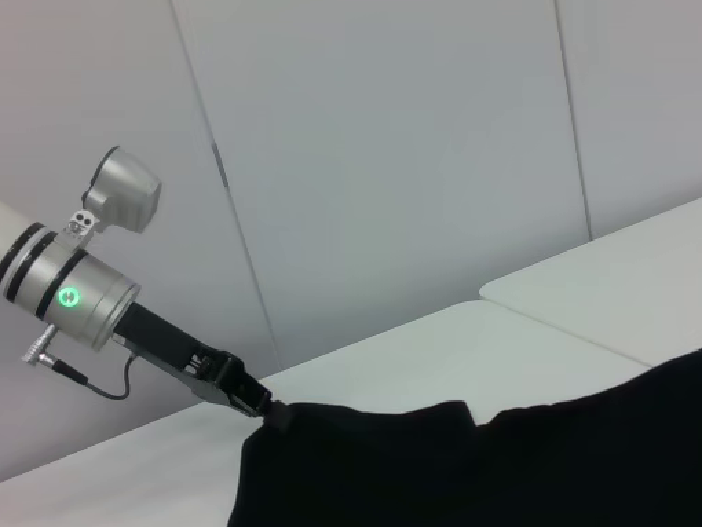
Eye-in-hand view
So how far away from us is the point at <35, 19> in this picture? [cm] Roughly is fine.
75cm.
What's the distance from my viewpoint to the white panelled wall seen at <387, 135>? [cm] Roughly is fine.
87cm.
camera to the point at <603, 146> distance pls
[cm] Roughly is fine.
94cm.
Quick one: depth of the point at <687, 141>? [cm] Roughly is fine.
97cm.
